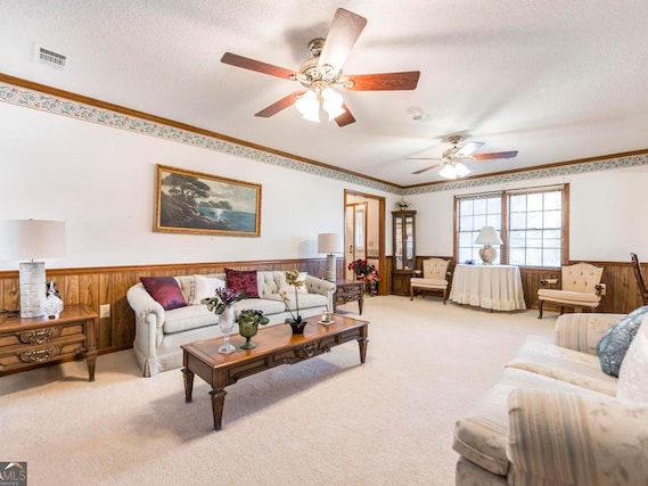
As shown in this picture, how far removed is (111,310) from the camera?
10.3 feet

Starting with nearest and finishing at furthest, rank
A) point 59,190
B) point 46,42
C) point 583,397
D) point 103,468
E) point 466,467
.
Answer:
point 583,397
point 466,467
point 103,468
point 46,42
point 59,190

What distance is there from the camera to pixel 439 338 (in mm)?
3753

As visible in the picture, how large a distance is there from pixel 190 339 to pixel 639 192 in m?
6.39

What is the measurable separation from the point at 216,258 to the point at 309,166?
7.25ft

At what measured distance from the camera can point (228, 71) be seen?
2.50 metres

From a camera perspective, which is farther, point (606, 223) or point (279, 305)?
point (606, 223)

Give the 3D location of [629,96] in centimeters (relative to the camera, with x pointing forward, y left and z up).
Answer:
(286, -280, 135)

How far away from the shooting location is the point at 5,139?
2.59 m

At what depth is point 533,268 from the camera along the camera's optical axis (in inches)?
219

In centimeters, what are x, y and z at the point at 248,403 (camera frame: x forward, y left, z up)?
(219, 54, -116)

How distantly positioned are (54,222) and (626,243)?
709 centimetres

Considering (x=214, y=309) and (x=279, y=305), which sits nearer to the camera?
(x=214, y=309)

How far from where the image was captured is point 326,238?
4.87 m

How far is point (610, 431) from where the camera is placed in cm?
83

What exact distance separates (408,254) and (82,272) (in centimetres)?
582

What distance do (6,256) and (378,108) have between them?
3.36 metres

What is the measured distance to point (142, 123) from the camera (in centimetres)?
335

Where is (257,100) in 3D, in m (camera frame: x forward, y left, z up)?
(3.02, 0.66, 1.41)

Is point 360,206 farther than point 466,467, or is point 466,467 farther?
point 360,206

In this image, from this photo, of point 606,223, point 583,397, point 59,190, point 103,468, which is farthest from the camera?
point 606,223

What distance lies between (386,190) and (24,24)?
19.4 ft

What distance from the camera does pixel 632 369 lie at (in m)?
1.27
